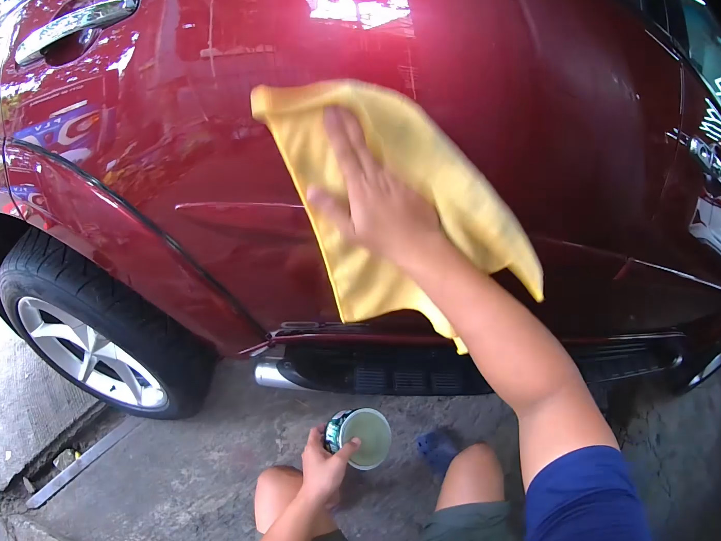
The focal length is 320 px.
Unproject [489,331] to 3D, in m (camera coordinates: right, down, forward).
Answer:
(0.131, 0.061, 0.300)

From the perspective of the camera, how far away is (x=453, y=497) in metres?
0.493

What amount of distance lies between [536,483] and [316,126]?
0.406 meters

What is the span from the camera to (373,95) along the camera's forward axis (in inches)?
10.41

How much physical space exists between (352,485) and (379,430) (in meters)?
0.529

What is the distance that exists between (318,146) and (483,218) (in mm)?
182

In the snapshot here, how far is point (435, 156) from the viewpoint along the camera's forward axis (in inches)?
11.07

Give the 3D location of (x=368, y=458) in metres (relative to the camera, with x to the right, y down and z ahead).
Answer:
(0.018, 0.332, 0.494)

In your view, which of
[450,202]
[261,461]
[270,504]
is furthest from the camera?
[261,461]

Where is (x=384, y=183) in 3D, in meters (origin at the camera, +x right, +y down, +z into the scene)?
(0.025, -0.088, 0.314)

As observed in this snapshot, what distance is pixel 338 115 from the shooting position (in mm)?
283

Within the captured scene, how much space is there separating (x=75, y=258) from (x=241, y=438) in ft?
2.554

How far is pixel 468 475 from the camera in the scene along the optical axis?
20.56 inches

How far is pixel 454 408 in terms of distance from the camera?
43.27 inches

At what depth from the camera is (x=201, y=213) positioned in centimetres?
39.2

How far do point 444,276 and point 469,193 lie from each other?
90mm

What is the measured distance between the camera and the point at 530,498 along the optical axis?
0.674ft

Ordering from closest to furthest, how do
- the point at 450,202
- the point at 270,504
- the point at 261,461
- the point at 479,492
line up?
the point at 450,202 < the point at 270,504 < the point at 479,492 < the point at 261,461

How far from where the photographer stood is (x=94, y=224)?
550mm

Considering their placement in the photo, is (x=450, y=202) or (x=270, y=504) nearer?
(x=450, y=202)

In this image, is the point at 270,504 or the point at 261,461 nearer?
the point at 270,504

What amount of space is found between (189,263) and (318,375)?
0.433 m
